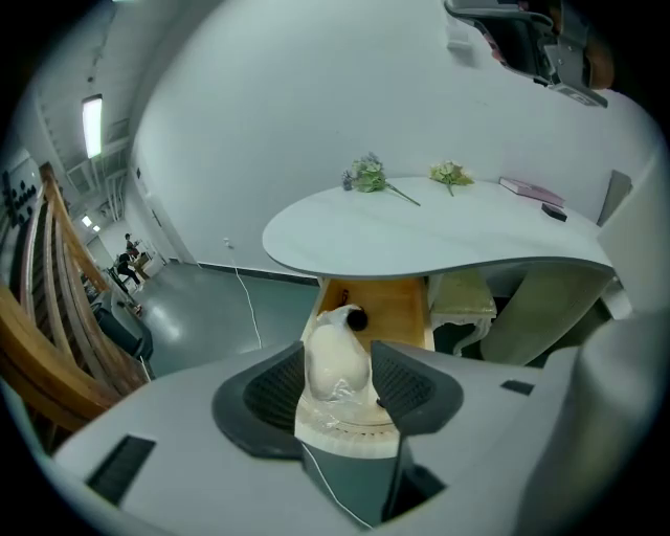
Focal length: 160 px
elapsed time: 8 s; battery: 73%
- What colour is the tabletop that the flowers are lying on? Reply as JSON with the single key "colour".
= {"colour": "white"}
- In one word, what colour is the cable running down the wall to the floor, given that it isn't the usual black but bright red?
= White
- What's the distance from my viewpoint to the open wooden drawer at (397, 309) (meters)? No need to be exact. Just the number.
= 0.38
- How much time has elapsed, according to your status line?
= 8 seconds
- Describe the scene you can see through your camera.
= Your gripper is in front of a pale, curved table against a plain wall, with two bunches of flowers, a pinkish book-like item and a small dark object on top. Below the tabletop is an open wooden drawer, with a whitish object partly wrapped in clear plastic in front of it. To the left are a slatted wooden piece of furniture and a grey floor stretching back into a room with ceiling lights.
